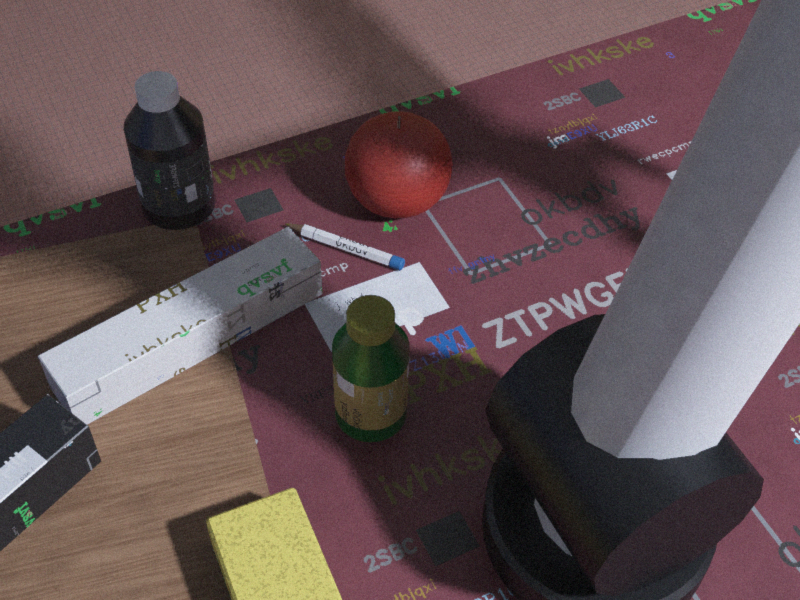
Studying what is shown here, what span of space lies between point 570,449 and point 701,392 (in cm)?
8.9

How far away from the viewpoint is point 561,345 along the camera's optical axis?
2.025 ft

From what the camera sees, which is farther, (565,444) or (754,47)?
(565,444)

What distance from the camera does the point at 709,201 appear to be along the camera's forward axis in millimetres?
476

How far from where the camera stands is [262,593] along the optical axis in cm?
64.0

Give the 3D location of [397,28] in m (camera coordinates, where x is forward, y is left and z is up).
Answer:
(2.045, 0.005, 0.500)

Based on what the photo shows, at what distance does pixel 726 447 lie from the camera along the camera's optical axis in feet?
1.921

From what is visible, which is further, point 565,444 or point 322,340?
point 322,340

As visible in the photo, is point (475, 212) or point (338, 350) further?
point (475, 212)

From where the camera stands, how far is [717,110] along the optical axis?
469 mm

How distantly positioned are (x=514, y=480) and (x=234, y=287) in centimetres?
23.9

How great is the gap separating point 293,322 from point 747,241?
0.409 m

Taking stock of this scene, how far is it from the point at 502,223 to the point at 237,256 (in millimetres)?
215

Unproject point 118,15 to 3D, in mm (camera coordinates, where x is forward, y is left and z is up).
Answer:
(2054, 520, 526)

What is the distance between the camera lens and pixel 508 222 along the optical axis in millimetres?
877

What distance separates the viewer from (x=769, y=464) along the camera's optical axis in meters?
0.740

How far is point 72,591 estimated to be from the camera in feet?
2.210
